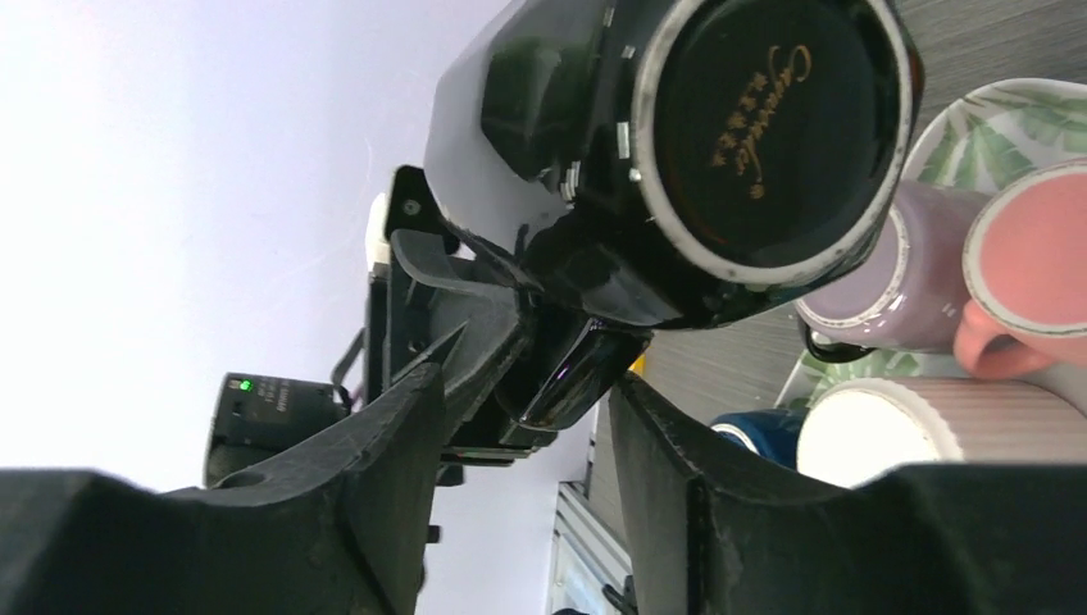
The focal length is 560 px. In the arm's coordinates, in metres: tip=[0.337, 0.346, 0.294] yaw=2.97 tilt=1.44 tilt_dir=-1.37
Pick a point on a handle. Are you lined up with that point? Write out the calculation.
Handle: at (1001, 364)
Where the gripper would land if lowered straight down: right of the picture
Gap right in the picture ≈ -0.015 m
Gap up in the picture ≈ 0.025 m
Picture right, in the arm's axes = (cos(yaw), sin(yaw)) = (cos(2.97), sin(2.97)) = (-0.985, 0.171)
Picture up, in the arm's axes = (-sin(yaw), cos(yaw)) = (-0.171, -0.985)
Move = gap right × picture right + gap up × picture up = -0.015 × (-0.985, 0.171) + 0.025 × (-0.171, -0.985) = (0.010, -0.027) m
New position = tip + move = (0.337, 0.346) + (0.010, -0.027) = (0.347, 0.319) m
Length of the move = √(0.010² + (-0.027)²) = 0.029 m
Lined up (within 0.02 m)? 0.029 ≥ 0.02, so no
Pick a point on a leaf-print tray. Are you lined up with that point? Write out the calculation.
Leaf-print tray: at (1009, 131)
Where the gripper would land if lowered straight down: right of the picture
Gap right in the picture ≈ -0.003 m
Gap up in the picture ≈ 0.148 m
Picture right, in the arm's axes = (cos(yaw), sin(yaw)) = (cos(2.97), sin(2.97)) = (-0.985, 0.171)
Picture up, in the arm's axes = (-sin(yaw), cos(yaw)) = (-0.171, -0.985)
Move = gap right × picture right + gap up × picture up = -0.003 × (-0.985, 0.171) + 0.148 × (-0.171, -0.985) = (-0.022, -0.146) m
New position = tip + move = (0.337, 0.346) + (-0.022, -0.146) = (0.315, 0.200) m
Length of the move = √((-0.022)² + (-0.146)²) = 0.148 m
Lined up (within 0.02 m)? 0.148 ≥ 0.02, so no
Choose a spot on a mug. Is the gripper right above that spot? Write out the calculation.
Mug: at (888, 308)
Where the gripper would land if lowered straight down: right of the picture
Gap right in the picture ≈ -0.028 m
Gap up in the picture ≈ 0.049 m
Picture right, in the arm's axes = (cos(yaw), sin(yaw)) = (cos(2.97), sin(2.97)) = (-0.985, 0.171)
Picture up, in the arm's axes = (-sin(yaw), cos(yaw)) = (-0.171, -0.985)
Move = gap right × picture right + gap up × picture up = -0.028 × (-0.985, 0.171) + 0.049 × (-0.171, -0.985) = (0.019, -0.053) m
New position = tip + move = (0.337, 0.346) + (0.019, -0.053) = (0.356, 0.293) m
Length of the move = √(0.019² + (-0.053)²) = 0.056 m
Lined up (within 0.02 m)? 0.056 ≥ 0.02, so no
